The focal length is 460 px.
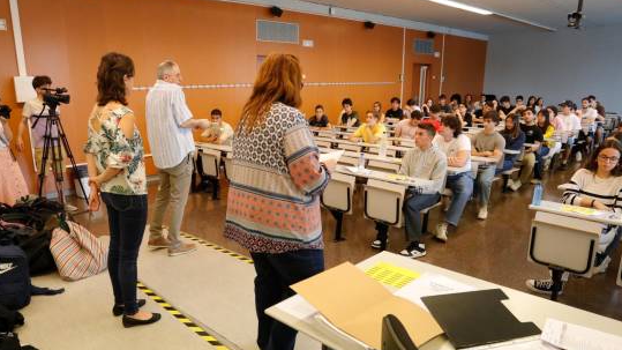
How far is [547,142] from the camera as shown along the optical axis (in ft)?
24.9

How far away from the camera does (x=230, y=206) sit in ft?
6.53

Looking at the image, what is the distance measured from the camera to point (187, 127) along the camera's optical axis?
150 inches

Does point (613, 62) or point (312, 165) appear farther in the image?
point (613, 62)

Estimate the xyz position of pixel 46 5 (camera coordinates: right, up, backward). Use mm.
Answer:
(-3536, 2264, -5958)

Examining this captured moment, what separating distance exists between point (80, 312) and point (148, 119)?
162 cm

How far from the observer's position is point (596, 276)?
403cm

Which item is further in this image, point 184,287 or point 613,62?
point 613,62

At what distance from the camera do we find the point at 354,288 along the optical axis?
1554 millimetres

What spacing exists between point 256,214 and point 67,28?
5.82 metres

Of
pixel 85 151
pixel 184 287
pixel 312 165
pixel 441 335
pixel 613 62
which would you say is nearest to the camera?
pixel 441 335

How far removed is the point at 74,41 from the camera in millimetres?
6301

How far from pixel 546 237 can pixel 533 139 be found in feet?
16.4

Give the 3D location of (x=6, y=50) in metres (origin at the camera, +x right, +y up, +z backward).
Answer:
(-3.89, 1.59, -5.61)

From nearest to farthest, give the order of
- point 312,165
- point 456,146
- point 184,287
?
point 312,165, point 184,287, point 456,146

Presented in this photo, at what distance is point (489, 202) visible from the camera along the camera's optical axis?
6.44 metres

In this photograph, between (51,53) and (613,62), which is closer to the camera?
(51,53)

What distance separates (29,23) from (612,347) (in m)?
6.83

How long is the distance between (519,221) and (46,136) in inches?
214

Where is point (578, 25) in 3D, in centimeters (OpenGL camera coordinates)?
(296, 165, -548)

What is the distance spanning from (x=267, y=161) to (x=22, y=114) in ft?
16.3

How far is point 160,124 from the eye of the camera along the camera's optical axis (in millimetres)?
3679

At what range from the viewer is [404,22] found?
1275 cm
